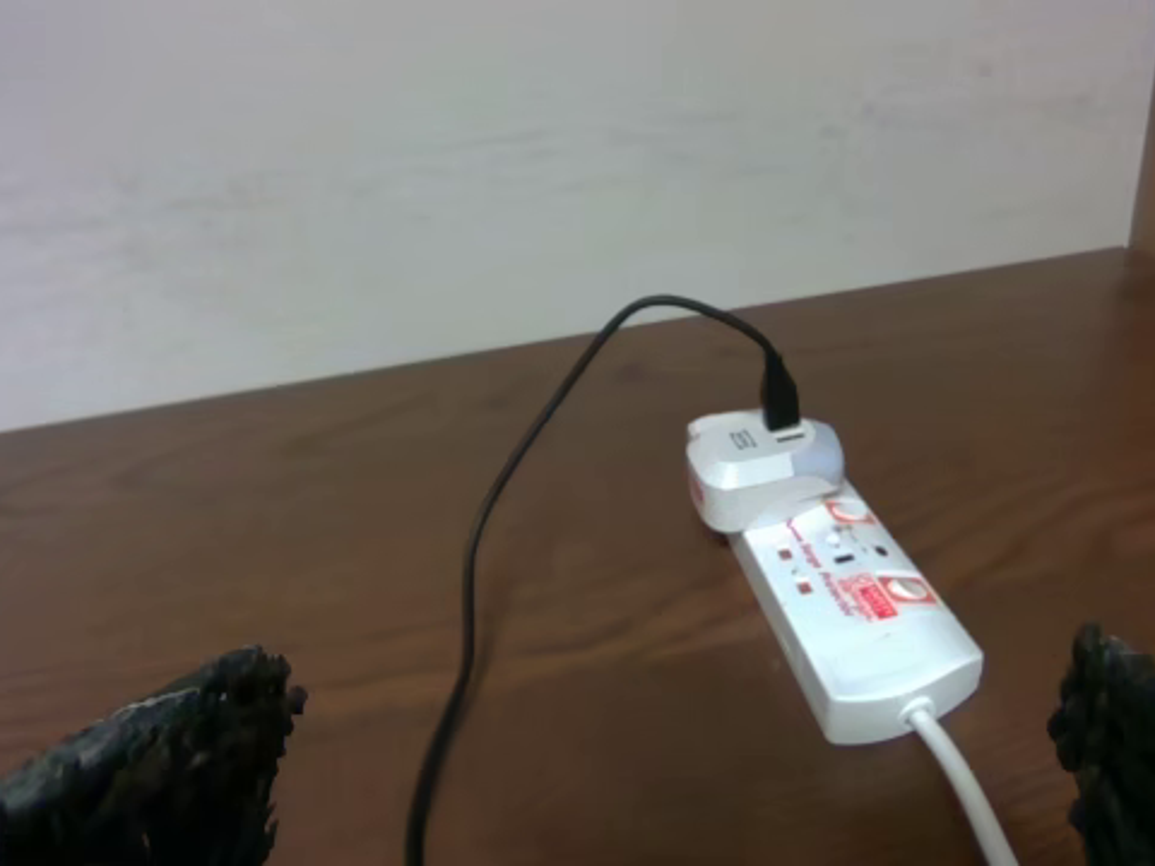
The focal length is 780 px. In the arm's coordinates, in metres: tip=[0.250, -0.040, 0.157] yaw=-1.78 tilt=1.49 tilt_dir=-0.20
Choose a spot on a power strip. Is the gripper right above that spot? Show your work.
Power strip: at (884, 653)
Where the gripper would land: below the picture
Offset right in the picture ≈ 0.066 m
Offset up in the picture ≈ 0.142 m
Picture right, in the arm's axes = (cos(yaw), sin(yaw)) = (cos(-1.78), sin(-1.78)) = (-0.208, -0.978)
Picture up, in the arm's axes = (-sin(yaw), cos(yaw)) = (0.978, -0.208)
Move = offset right · picture right + offset up · picture up = 0.066 · (-0.208, -0.978) + 0.142 · (0.978, -0.208) = (0.125, -0.094) m
Goal = tip + move = (0.250, -0.040) + (0.125, -0.094) = (0.375, -0.134) m
Distance to move = √(0.125² + (-0.094)²) = 0.156 m
Lined up (within 0.02 m)? 0.156 ≥ 0.02, so no
